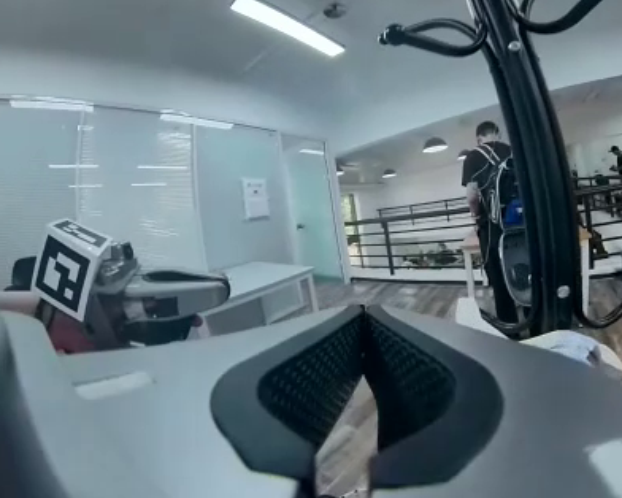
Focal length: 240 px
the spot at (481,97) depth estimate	180 centimeters
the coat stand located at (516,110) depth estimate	15 centimeters
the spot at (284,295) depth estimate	305 centimeters
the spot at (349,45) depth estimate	239 centimeters
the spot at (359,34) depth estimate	220 centimeters
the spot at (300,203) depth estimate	331 centimeters
